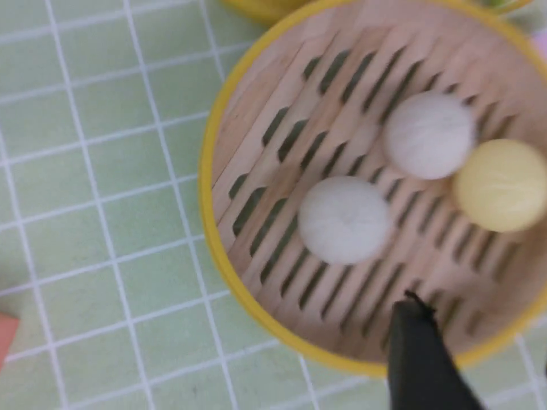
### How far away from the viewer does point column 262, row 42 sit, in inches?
Roughly 11.8 inches.

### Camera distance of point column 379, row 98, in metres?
The depth is 0.337 metres.

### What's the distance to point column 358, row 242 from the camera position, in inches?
It's about 11.8 inches away.

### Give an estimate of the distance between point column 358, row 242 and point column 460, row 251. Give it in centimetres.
approx 7.6 centimetres

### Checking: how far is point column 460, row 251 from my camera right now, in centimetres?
The camera is 32.7 centimetres from point column 460, row 251.

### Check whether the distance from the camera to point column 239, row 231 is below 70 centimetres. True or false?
true

